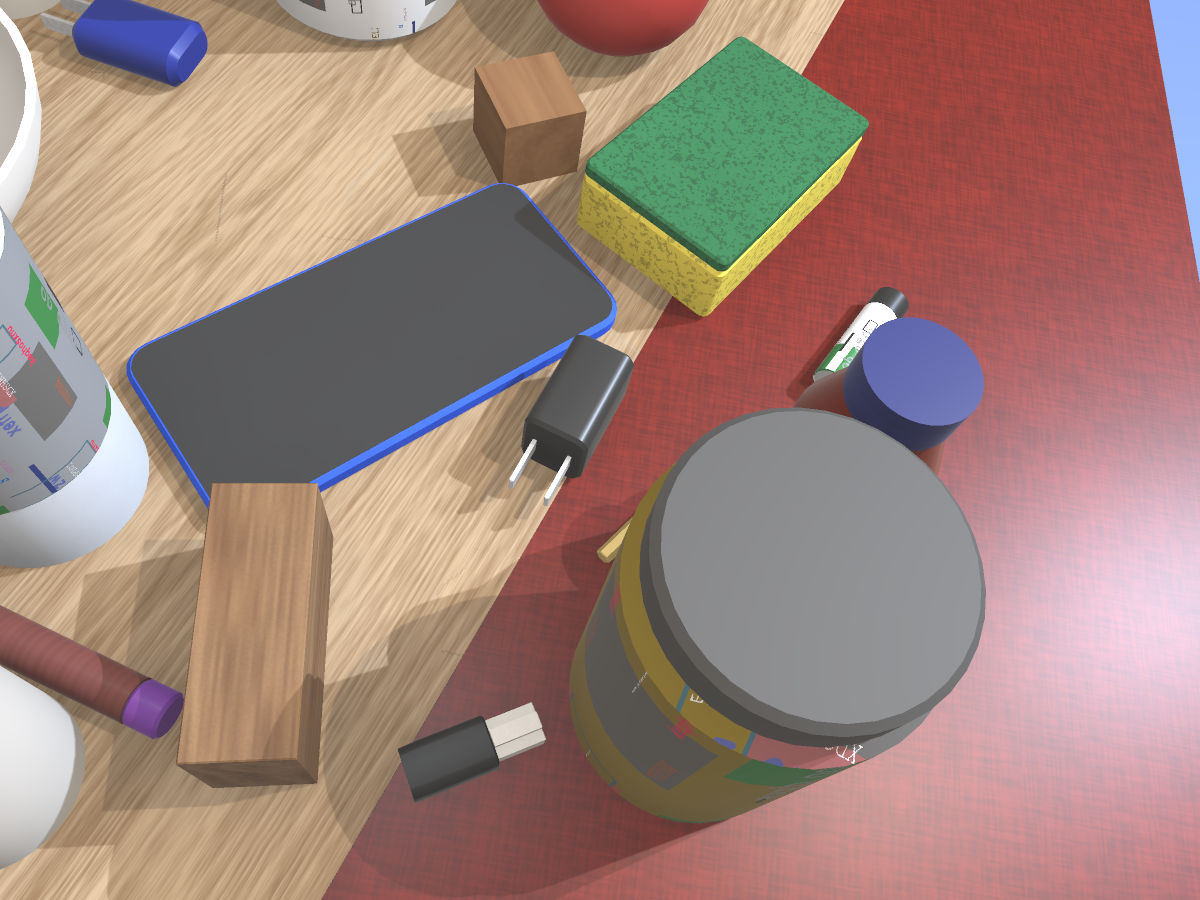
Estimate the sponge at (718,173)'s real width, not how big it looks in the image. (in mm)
~71 millimeters.
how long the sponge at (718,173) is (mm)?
~105 millimeters.
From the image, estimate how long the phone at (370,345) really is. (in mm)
~158 millimeters.
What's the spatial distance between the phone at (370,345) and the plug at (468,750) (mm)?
~142 millimeters.
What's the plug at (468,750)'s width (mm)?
~16 millimeters.
